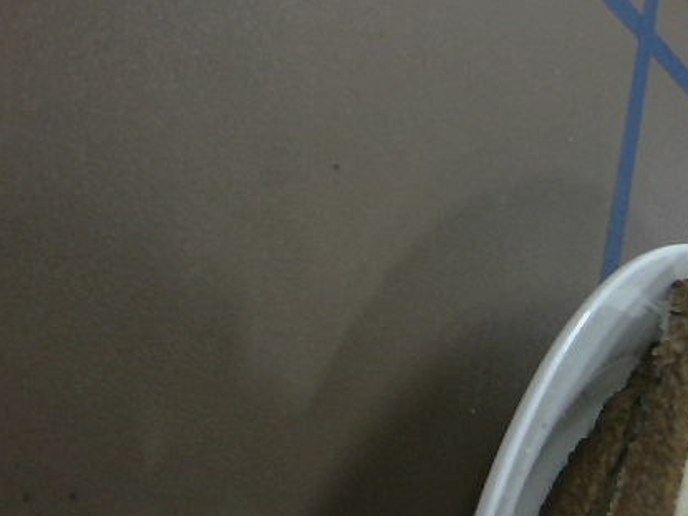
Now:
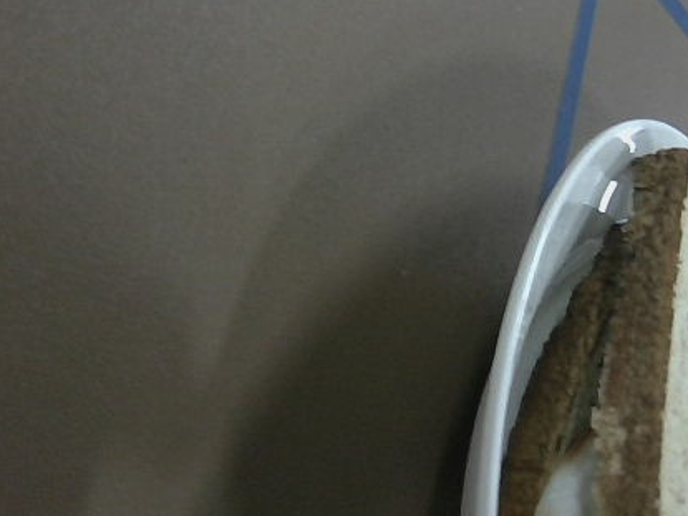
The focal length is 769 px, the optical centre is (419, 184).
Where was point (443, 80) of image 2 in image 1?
[502, 218]
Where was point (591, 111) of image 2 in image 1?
[637, 225]
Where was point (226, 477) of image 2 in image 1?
out of view
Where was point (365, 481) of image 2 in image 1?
out of view
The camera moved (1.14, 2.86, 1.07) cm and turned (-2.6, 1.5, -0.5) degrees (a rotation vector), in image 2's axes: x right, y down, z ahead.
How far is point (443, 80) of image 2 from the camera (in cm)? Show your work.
Match in image 1: (502, 218)
Lens distortion: small
Without the rotation = (502, 218) rotated by (2.6, -1.5, 0.5) degrees = (481, 184)
Shift in y = 184 - 80 = 104 px
Pixels from centre = 184 - 184 = 0 px
Depth = (focal length * move down - pixels from centre * move ahead) / shift = (769 * 2.86 - 0 * 1.07) / 104 = (2199.34 - 0) / 104 = 2199.34 / 104 = 21.1 cm
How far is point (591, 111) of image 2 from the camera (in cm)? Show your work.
Match in image 1: (637, 225)
Lens distortion: small
Without the rotation = (637, 225) rotated by (2.6, -1.5, 0.5) degrees = (615, 192)
Shift in y = 192 - 111 = 81 px
Pixels from centre = 192 - 184 = 8 px
Depth = (focal length * move down - pixels from centre * move ahead) / shift = (769 * 2.86 - 8 * 1.07) / 81 = (2199.34 - 8.56) / 81 = 2190.78 / 81 = 27.0 cm
